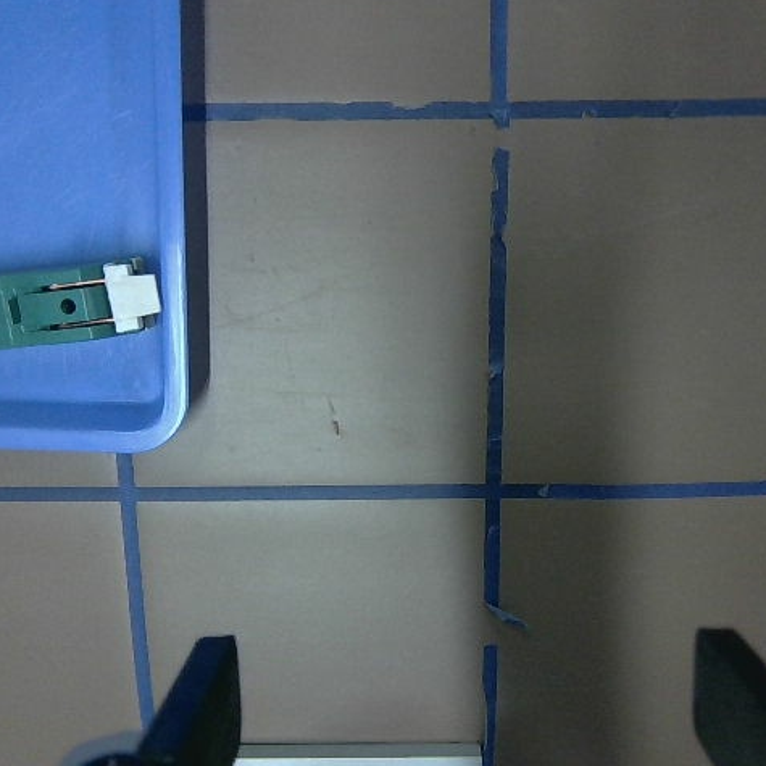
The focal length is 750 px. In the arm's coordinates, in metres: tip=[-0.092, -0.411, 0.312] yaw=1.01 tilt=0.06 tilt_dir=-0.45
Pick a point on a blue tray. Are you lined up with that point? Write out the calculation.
Blue tray: at (34, 124)
Going straight down, the gripper lands at: (422, 384)
Error right in the picture ≈ -0.226 m
Error up in the picture ≈ 0.161 m
Picture right, in the arm's axes = (cos(yaw), sin(yaw)) = (cos(1.01), sin(1.01)) = (0.532, 0.847)
Picture up, in the arm's axes = (-sin(yaw), cos(yaw)) = (-0.847, 0.532)
Move = error right · picture right + error up · picture up = -0.226 · (0.532, 0.847) + 0.161 · (-0.847, 0.532) = (-0.257, -0.106) m
Goal = tip + move = (-0.092, -0.411) + (-0.257, -0.106) = (-0.349, -0.517) m
Distance to move = √((-0.257)² + (-0.106)²) = 0.278 m
Lined up (within 0.02 m)? 0.278 ≥ 0.02, so no
